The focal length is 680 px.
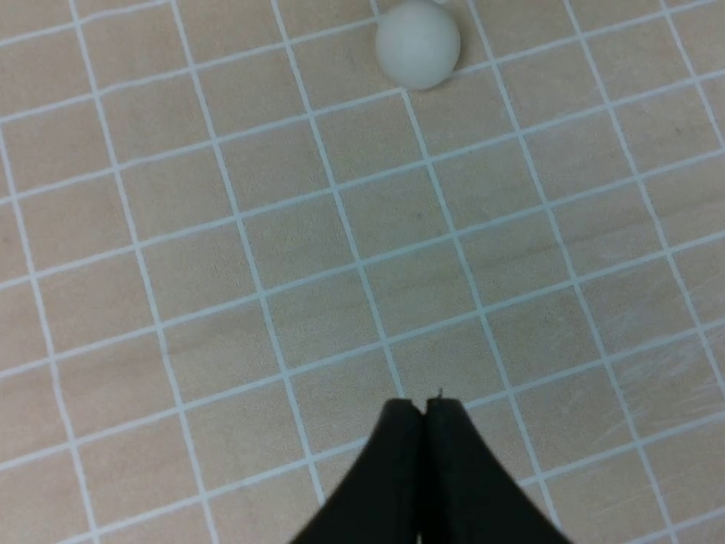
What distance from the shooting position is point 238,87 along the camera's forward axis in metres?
0.34

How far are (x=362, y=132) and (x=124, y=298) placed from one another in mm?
135

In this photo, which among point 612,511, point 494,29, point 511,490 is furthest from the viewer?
point 494,29

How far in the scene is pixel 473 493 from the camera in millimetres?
83

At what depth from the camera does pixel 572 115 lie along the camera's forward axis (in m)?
0.34

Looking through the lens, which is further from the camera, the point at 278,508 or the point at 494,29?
the point at 494,29

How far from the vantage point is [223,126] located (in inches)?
13.24

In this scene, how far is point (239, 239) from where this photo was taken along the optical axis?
32.4cm

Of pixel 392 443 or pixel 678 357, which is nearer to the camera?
pixel 392 443

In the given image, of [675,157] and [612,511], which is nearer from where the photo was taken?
[612,511]

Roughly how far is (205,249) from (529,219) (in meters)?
0.15

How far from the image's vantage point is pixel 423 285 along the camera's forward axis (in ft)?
1.04

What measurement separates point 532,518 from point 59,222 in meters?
0.30

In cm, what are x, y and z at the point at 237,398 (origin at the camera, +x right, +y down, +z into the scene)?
(-5.6, 5.7, 30.9)

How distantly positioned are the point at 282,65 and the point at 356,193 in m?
0.08

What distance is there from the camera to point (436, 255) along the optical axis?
0.32 m

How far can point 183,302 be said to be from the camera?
31.8 cm

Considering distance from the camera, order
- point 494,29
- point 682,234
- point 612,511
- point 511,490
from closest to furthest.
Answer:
point 511,490 < point 612,511 < point 682,234 < point 494,29

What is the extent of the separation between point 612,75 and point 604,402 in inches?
6.43

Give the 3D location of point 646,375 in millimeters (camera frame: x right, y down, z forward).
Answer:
(132, 48, 309)

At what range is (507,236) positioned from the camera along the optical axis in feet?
1.06

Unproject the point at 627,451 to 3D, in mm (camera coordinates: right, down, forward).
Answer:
(120, 81, 302)

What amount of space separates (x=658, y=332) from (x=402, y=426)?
0.25 metres
